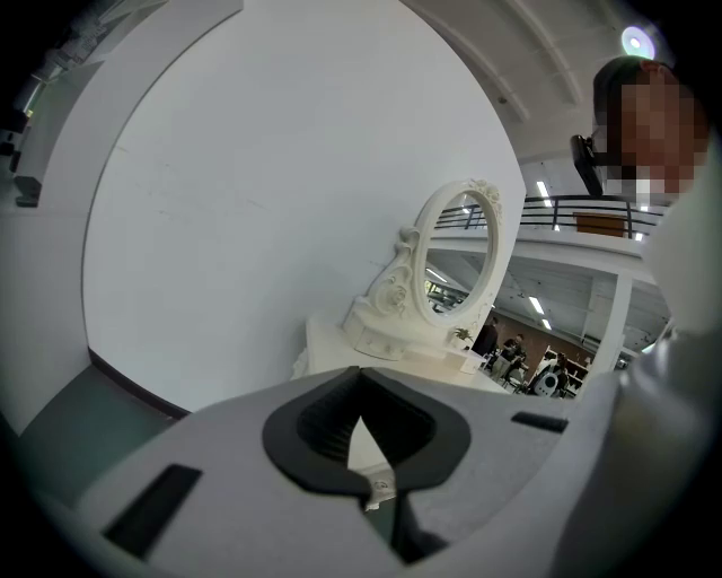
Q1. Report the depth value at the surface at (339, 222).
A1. 498 millimeters

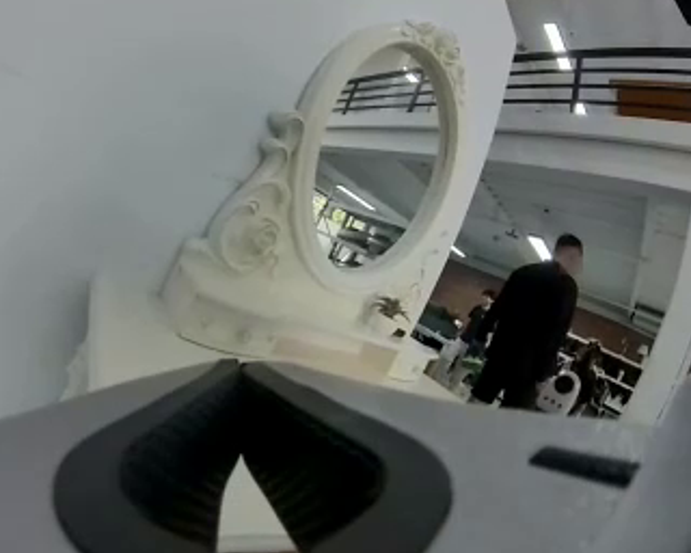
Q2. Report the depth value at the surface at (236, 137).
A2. 514 millimeters

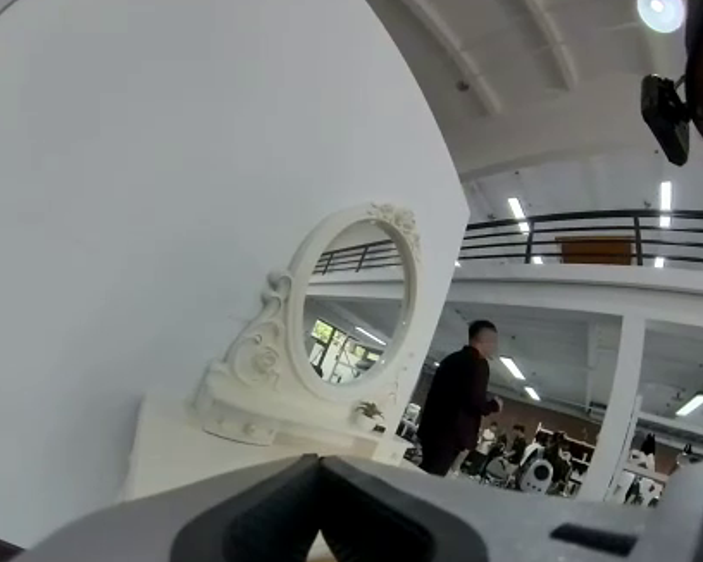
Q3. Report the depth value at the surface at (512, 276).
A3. 2762 millimeters

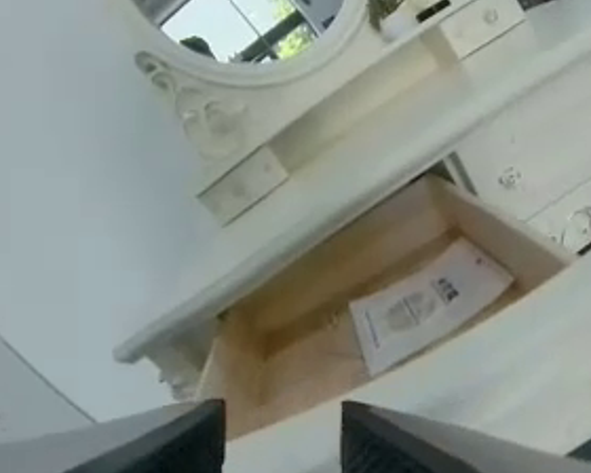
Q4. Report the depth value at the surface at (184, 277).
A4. 463 millimeters

